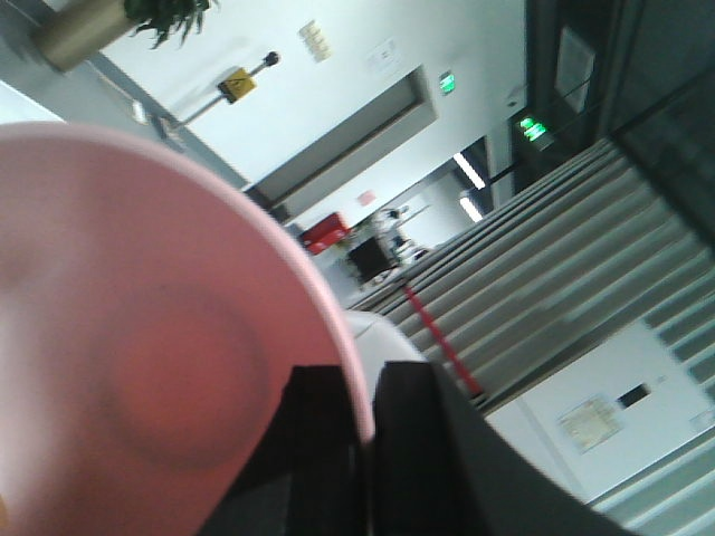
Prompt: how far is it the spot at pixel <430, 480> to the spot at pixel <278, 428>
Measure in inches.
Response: 1.0 inches

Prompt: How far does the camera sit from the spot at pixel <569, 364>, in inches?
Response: 110.8 inches

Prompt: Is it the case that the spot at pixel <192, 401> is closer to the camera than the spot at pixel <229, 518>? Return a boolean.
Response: false

